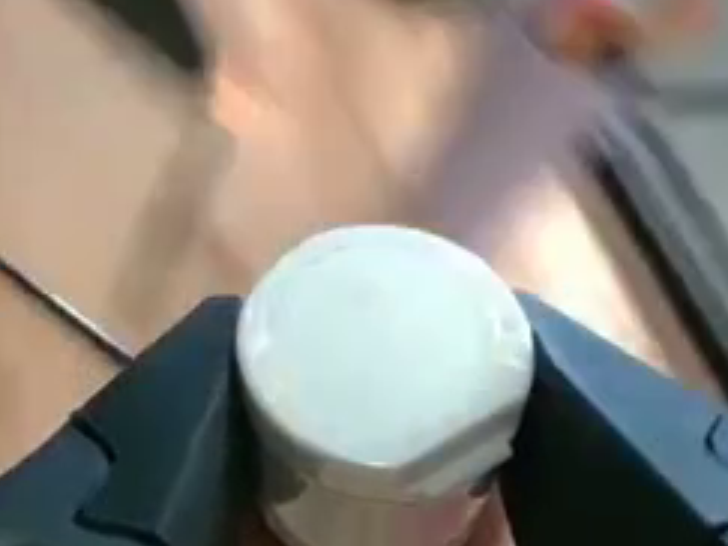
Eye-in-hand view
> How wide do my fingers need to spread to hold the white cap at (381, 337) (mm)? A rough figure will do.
The width across the white cap at (381, 337) works out to 26 millimetres.
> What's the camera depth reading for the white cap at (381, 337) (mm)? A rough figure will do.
The depth of the white cap at (381, 337) is 87 millimetres.
